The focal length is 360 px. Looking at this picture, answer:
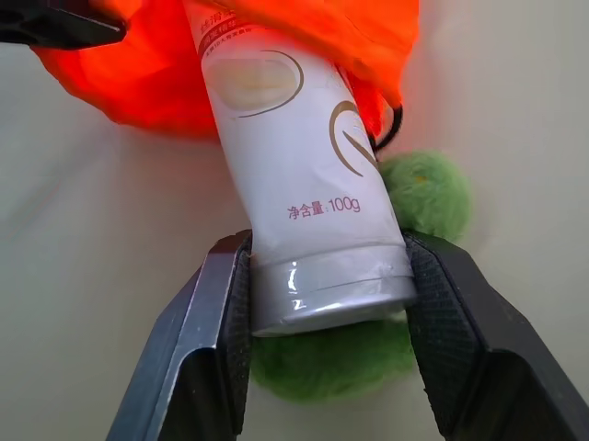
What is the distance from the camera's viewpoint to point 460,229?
0.324 feet

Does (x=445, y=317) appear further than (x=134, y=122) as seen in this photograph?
No

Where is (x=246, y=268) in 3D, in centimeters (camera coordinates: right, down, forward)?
(-1.0, 1.1, 8.0)

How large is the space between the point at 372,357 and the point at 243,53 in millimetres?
84

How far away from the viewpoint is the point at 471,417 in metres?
0.063

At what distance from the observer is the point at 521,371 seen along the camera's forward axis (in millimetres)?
56

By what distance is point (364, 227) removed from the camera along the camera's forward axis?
3.09 inches

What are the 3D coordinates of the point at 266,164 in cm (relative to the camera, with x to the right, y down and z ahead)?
(-0.6, -1.3, 8.7)

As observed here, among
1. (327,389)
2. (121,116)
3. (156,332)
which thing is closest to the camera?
(156,332)

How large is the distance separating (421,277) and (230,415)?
0.151 feet

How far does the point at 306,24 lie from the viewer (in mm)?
93

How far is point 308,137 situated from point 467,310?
5.1 cm

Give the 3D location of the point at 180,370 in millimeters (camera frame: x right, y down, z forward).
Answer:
(-17, 23, 55)

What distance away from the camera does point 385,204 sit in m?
0.086

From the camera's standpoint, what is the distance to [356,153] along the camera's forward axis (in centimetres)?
8.8

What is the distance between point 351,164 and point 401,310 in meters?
0.035

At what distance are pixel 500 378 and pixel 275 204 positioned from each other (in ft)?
0.175

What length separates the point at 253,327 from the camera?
77mm

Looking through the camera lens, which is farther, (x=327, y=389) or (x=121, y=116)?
(x=121, y=116)

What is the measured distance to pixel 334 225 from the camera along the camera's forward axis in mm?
78

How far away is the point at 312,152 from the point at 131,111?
0.281 feet

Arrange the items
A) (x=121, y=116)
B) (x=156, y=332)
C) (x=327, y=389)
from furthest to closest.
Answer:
(x=121, y=116), (x=327, y=389), (x=156, y=332)
